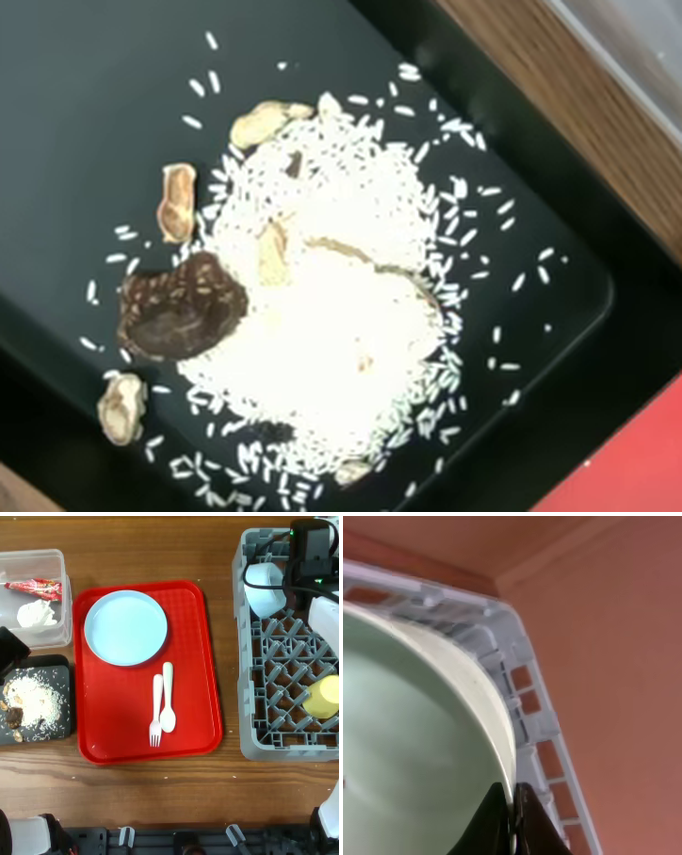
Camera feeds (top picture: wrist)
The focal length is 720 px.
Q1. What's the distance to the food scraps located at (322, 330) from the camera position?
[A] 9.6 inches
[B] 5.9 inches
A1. A

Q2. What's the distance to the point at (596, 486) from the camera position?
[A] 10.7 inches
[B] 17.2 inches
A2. A

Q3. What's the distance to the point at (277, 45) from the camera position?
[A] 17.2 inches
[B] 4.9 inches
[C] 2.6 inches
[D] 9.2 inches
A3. D

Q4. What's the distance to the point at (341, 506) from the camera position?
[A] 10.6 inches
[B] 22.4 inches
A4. A

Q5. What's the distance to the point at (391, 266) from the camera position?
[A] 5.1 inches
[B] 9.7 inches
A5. B

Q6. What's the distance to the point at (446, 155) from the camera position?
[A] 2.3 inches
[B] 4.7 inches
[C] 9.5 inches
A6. C

